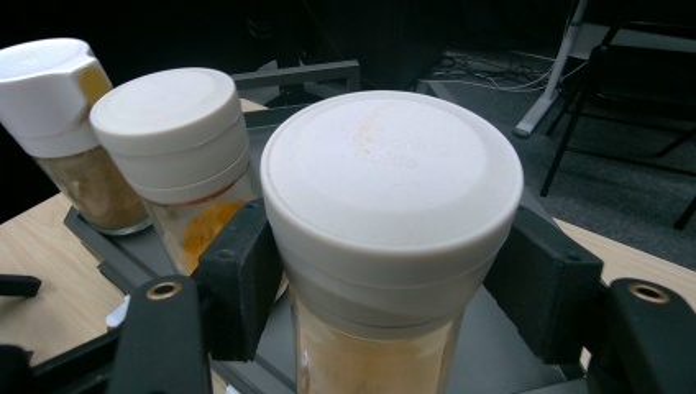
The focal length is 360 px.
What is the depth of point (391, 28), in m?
1.812
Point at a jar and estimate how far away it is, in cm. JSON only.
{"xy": [54, 81], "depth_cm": 16.8}
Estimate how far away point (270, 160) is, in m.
0.074
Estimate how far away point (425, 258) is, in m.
0.060
